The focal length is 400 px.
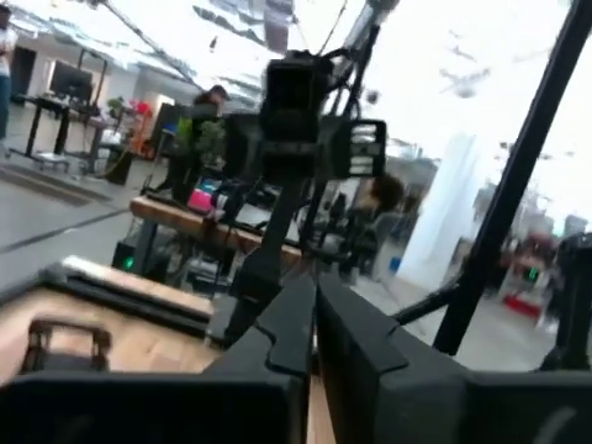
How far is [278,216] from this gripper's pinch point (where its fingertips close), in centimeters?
55.8

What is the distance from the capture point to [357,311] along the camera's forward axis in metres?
0.082

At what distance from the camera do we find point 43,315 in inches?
24.05

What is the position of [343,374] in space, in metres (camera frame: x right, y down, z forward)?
(0.009, 0.030, 0.080)

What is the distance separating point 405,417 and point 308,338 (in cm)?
2.2

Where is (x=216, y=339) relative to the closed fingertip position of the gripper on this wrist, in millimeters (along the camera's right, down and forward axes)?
(-148, 188, 589)

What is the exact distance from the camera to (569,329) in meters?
0.770

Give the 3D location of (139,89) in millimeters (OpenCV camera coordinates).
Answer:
(-2002, -1698, 5040)

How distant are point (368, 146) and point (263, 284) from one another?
0.374 metres

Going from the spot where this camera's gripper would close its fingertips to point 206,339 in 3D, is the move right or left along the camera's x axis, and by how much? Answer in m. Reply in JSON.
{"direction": "left", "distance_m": 0.166}

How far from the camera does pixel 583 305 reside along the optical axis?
77.2 centimetres

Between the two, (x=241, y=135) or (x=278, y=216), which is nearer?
(x=241, y=135)

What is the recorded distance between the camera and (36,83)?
16.334ft

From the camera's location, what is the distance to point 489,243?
70.4cm

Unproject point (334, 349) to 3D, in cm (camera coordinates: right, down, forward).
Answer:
(0.8, 2.7, 8.5)

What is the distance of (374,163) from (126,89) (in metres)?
5.414

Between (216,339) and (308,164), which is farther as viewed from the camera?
(216,339)

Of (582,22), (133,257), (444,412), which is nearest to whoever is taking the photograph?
(444,412)

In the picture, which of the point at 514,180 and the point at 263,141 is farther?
the point at 514,180

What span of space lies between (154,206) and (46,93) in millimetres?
4472

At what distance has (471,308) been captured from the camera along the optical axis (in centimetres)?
72.0

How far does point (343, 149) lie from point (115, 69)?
5.477 metres

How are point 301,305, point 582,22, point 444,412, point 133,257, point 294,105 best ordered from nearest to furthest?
point 444,412 < point 301,305 < point 294,105 < point 582,22 < point 133,257

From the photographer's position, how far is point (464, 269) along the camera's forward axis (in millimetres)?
716

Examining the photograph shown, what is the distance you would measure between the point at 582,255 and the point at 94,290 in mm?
936

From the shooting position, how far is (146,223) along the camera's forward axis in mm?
1862

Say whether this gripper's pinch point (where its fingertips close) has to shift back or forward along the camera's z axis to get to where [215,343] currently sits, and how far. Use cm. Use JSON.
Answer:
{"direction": "forward", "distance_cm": 59.1}
